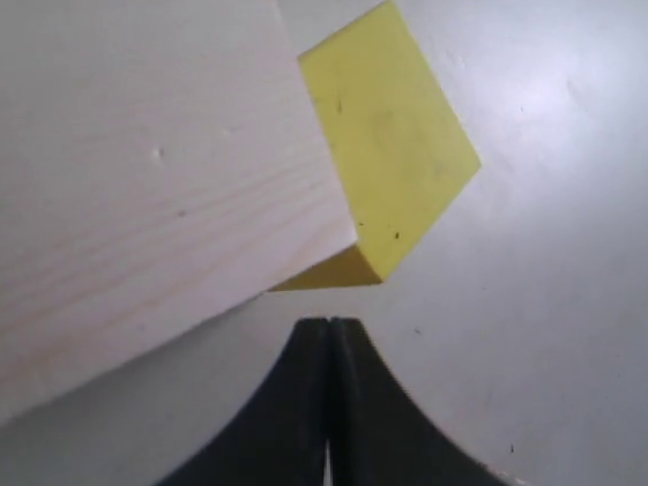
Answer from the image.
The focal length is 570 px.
Estimate the true distance between the surface at (329, 61) and the surface at (201, 262). Report lengths in centimeters.

~7.3 cm

How far apart, point to point, are the surface at (486, 300) and the surface at (250, 417) (centimeters)?

~20.9 cm

What depth does the camera see the surface at (54, 277) at (centimeters)?

~8.5 cm

When you look at this picture and think about how far things are from the camera, which would you say is nearer, the surface at (486, 300) or the surface at (31, 436)?

the surface at (31, 436)

